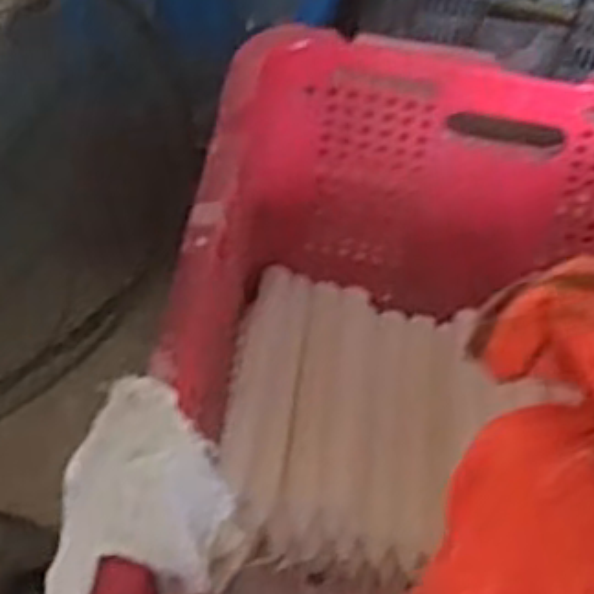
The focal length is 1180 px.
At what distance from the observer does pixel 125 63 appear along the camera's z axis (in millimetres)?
1562

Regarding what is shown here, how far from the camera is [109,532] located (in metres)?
0.525

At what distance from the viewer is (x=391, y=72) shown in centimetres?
76.6

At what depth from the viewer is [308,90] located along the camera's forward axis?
2.557 feet

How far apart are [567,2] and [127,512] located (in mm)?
1010

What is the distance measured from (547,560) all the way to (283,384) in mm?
440

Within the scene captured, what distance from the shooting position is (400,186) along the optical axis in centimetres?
84.6

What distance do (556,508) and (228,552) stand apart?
211 mm

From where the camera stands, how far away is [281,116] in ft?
2.645

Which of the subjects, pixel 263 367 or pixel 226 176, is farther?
pixel 263 367

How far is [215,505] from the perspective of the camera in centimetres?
57.1

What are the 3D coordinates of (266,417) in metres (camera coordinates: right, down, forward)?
(-0.022, 0.085, 0.852)

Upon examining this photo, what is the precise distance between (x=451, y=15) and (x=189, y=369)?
2.762ft

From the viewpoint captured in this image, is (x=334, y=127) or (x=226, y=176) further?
(x=334, y=127)

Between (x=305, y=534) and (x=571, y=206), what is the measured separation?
0.289 metres

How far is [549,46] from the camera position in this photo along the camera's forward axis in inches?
54.85

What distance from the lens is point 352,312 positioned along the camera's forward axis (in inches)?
36.17

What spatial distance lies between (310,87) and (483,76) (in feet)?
0.371

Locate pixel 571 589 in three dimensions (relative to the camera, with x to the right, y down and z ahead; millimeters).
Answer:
(99, 105, 437)

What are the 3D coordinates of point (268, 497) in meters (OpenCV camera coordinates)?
(-0.020, 0.137, 0.818)

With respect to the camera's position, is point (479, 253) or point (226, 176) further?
point (479, 253)
